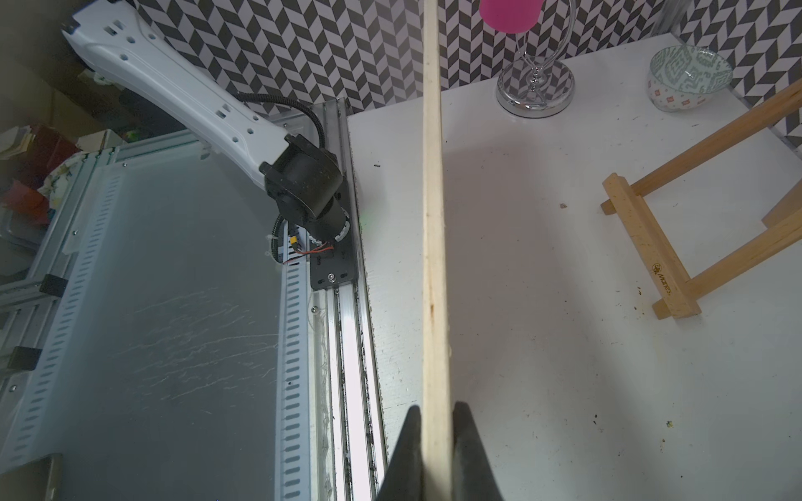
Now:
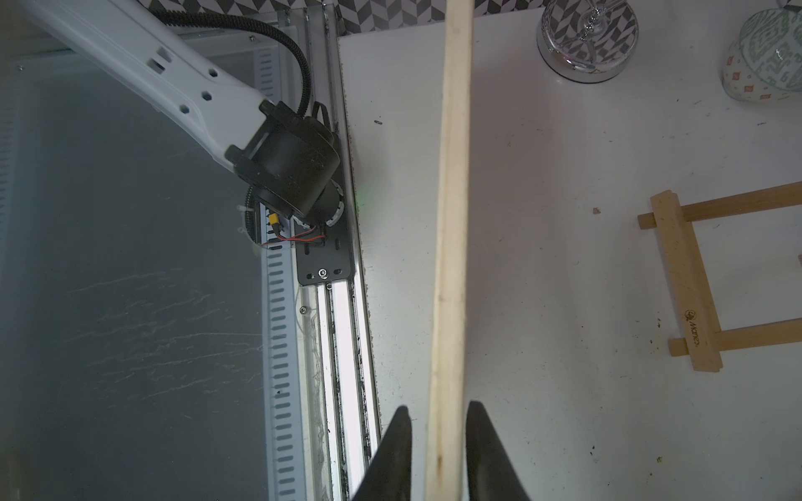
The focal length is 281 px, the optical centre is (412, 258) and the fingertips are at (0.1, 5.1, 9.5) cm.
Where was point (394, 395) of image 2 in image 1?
[394, 380]
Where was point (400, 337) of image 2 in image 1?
[399, 327]
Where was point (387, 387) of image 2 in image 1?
[388, 372]
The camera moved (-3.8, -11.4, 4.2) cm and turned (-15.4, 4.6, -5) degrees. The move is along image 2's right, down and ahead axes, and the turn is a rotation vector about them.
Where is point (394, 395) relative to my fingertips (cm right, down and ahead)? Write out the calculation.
Same point in image 1: (394, 380)
Lens distortion: small
Without the rotation = (394, 380) rotated by (15.4, -4.6, 5) degrees = (366, 296)
Disparity in y = 296 − 395 = -99 px
Pixels from centre = 296 − 258 = 38 px
Depth = (focal length × move down − pixels from centre × move ahead) / disparity = (281 × (-11.4) − 38 × 4.2) / (-99) = (-3203.4 − 159.6) / (-99) = -3363 / (-99) = 34.0 cm
Right of the camera ≈ -2.3 cm
Down from the camera ≈ 15.5 cm
Offset = (right, down, depth) − fingertips = (-2.3, 15.5, 34.0) − (0.1, 5.1, 9.5) = (-2.4, 10.4, 24.5) cm
Is that point where the fingertips would close? no
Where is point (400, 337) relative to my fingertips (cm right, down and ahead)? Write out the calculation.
Same point in image 1: (399, 327)
Lens distortion: small
Without the rotation = (399, 327) rotated by (15.4, -4.6, 5) degrees = (374, 248)
Disparity in y = 248 − 337 = -89 px
Pixels from centre = 248 − 258 = -10 px
Depth = (focal length × move down − pixels from centre × move ahead) / disparity = (281 × (-11.4) − (-10) × 4.2) / (-89) = (-3203.4 − (-42)) / (-89) = -3161.4 / (-89) = 35.5 cm
Right of the camera ≈ -1.6 cm
Down from the camera ≈ 9.3 cm
Offset = (right, down, depth) − fingertips = (-1.6, 9.3, 35.5) − (0.1, 5.1, 9.5) = (-1.7, 4.2, 26.0) cm
Is that point where the fingertips would close? no
